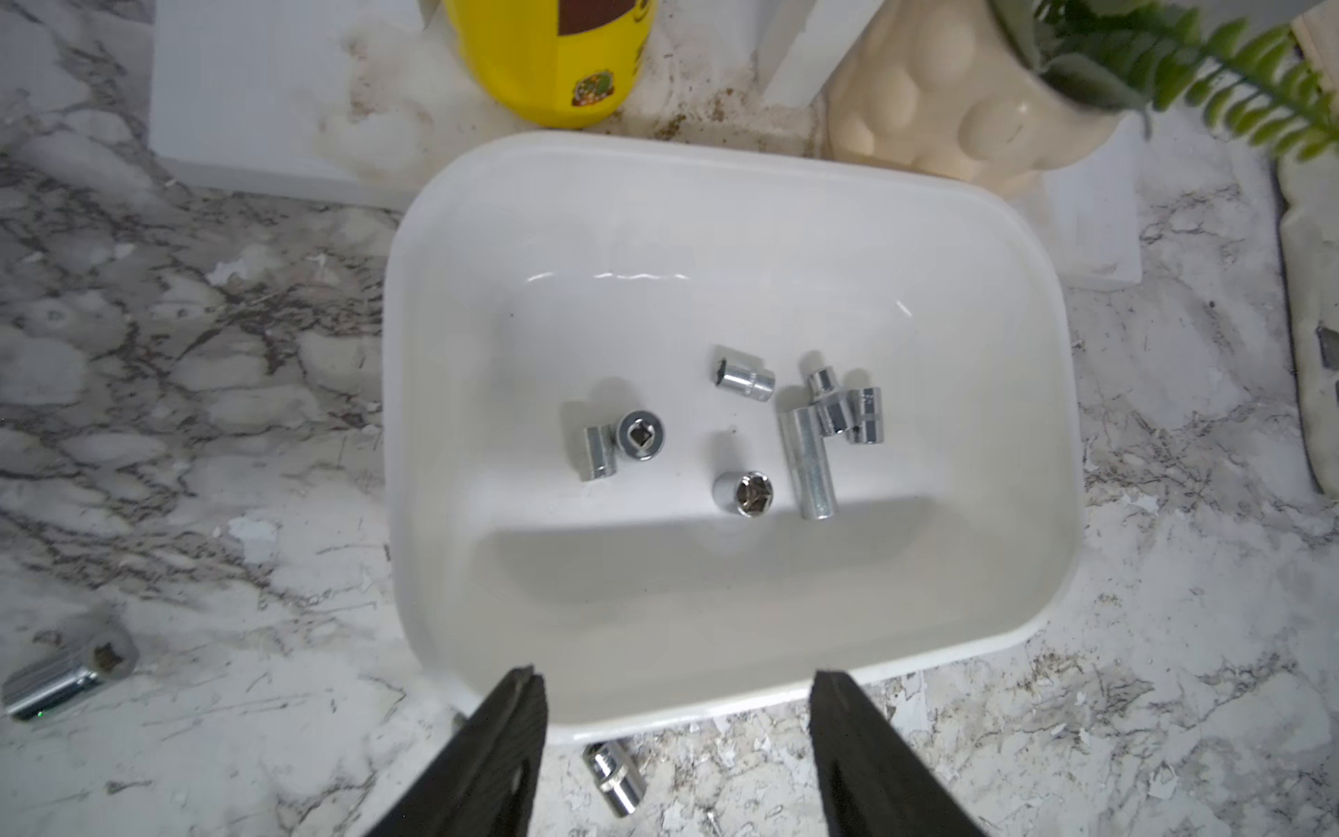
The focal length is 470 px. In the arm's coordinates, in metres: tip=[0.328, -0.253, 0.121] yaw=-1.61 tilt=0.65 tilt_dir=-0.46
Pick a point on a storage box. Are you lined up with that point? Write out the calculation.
Storage box: pixel (652, 593)
Spot straight below the gripper: (600, 586)
Offset right in the image ~ 0.022 m
Offset up in the image ~ -0.004 m
Image right, in the arm's axes = (cos(yaw), sin(yaw)) = (cos(-1.61), sin(-1.61)) = (-0.039, -0.999)
Image up, in the arm's axes = (-sin(yaw), cos(yaw)) = (0.999, -0.039)
Move = offset right * image right + offset up * image up = 0.022 * (-0.039, -0.999) + (-0.004) * (0.999, -0.039) = (-0.005, -0.022) m
New position = tip + move = (0.328, -0.253) + (-0.005, -0.022) = (0.323, -0.275) m
Distance to move = sqrt((-0.005)**2 + (-0.022)**2) = 0.023 m
Lined up (within 0.02 m)? 0.023 >= 0.02, so no
